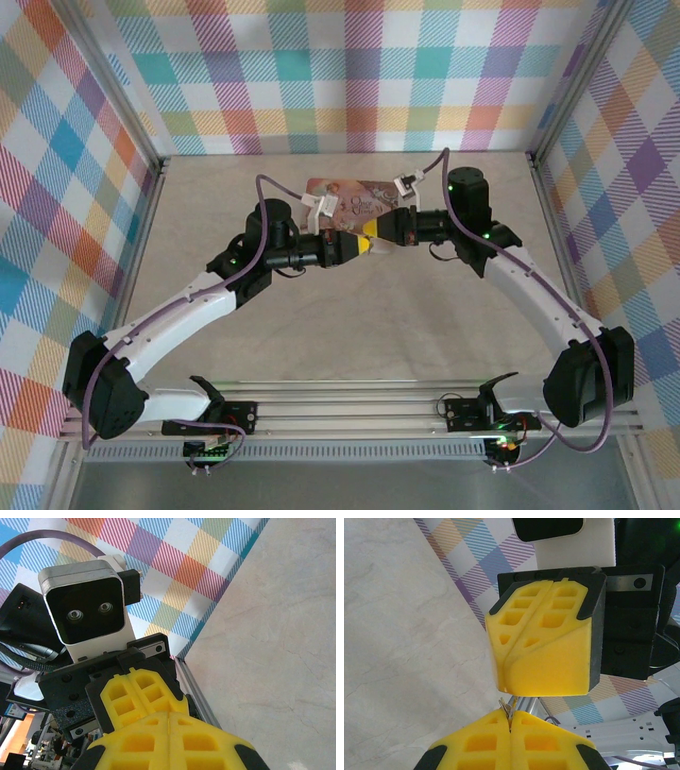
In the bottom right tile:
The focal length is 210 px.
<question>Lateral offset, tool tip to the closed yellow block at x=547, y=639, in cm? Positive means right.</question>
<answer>+1.3</answer>
